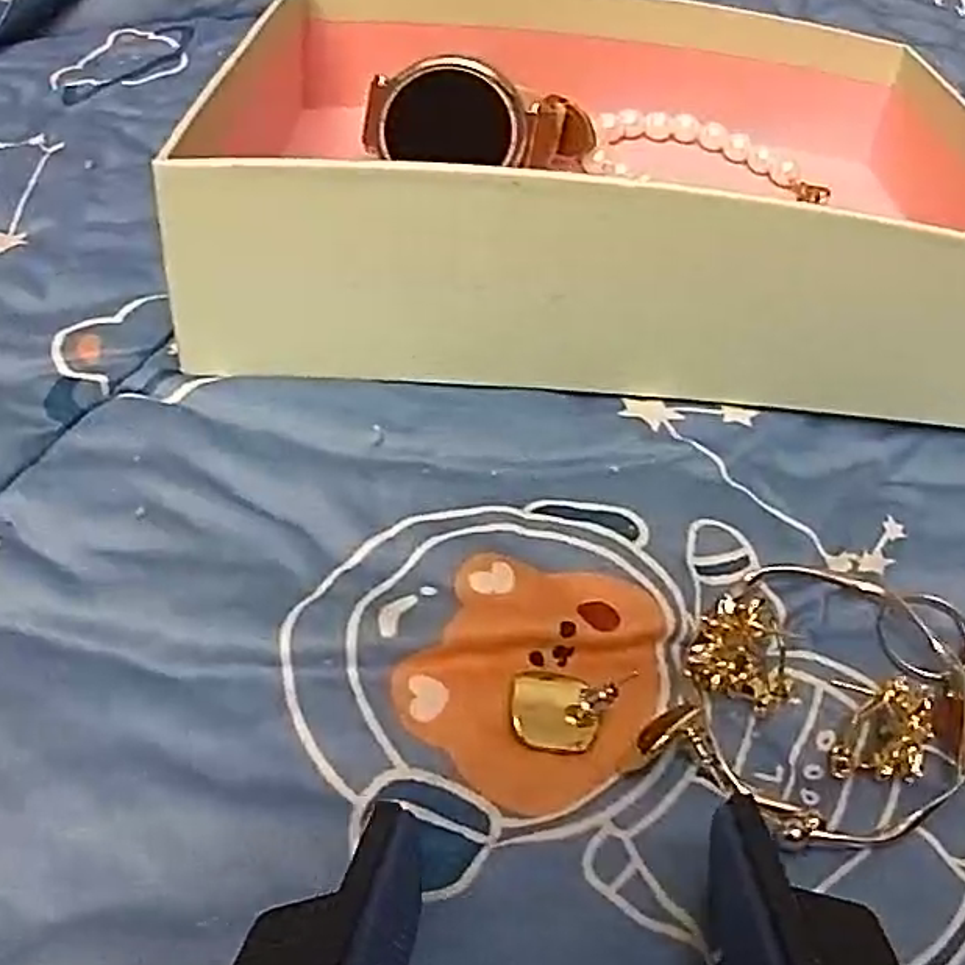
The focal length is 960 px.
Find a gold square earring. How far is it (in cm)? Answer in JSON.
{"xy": [553, 723], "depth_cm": 14.1}
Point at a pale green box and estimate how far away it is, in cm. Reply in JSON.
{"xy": [620, 306], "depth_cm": 17.9}
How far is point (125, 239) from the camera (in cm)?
20.9
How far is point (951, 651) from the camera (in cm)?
16.5
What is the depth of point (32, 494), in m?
0.152
